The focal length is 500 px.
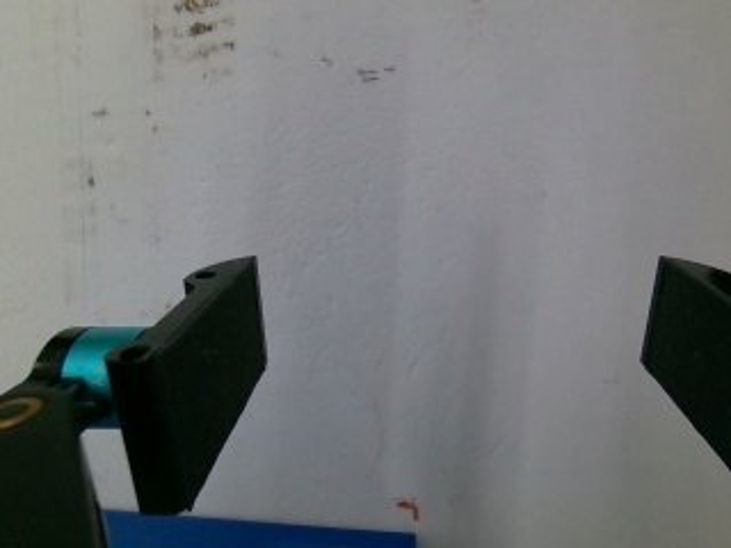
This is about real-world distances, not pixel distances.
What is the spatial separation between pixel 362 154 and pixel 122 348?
15.9cm

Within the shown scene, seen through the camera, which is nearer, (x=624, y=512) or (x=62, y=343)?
(x=62, y=343)

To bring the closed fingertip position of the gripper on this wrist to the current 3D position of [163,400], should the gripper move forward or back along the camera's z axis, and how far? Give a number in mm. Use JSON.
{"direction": "back", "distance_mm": 40}

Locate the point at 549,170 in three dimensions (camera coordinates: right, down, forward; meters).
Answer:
(0.078, -0.044, 0.202)

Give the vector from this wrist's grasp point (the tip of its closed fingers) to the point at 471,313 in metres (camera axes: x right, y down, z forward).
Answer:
(0.025, 0.010, 0.097)

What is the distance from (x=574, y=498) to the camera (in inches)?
7.88

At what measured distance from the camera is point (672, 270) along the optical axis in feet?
0.30

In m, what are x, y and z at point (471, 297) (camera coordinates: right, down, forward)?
(0.046, 0.010, 0.209)

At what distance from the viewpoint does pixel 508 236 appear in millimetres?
206

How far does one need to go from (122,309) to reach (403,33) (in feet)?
0.58

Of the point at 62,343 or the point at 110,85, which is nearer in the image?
the point at 62,343

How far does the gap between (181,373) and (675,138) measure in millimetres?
206

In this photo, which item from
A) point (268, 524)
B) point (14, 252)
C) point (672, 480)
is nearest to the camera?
point (672, 480)

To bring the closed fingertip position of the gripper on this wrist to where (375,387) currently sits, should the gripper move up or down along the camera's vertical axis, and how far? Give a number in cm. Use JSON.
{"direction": "down", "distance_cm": 4.2}

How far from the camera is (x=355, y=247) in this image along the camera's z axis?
0.716 ft

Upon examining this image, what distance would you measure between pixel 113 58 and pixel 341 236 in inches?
5.37

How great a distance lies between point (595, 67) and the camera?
198 mm

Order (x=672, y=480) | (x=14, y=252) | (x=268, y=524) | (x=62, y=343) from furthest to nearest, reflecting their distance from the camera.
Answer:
(x=14, y=252), (x=268, y=524), (x=672, y=480), (x=62, y=343)

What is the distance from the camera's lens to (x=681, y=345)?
8.9cm

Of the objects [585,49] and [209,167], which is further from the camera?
[209,167]

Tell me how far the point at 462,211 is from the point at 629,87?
0.09 m

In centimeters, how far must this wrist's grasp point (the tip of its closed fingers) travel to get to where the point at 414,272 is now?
10.2

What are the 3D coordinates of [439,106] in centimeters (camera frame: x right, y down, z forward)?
(3.2, -7.2, 21.1)

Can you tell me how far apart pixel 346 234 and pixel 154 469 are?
15.3 cm

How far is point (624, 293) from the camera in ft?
0.64

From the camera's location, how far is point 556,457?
7.94 inches

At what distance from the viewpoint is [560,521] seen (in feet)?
0.66
